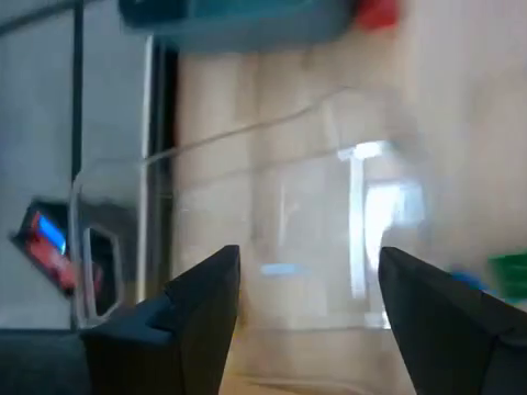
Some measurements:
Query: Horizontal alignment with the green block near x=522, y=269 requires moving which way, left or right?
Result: right
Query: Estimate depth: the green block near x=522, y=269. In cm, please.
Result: 21.8 cm
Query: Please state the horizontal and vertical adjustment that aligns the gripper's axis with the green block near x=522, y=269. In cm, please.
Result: right: 13.9 cm / down: 5.8 cm
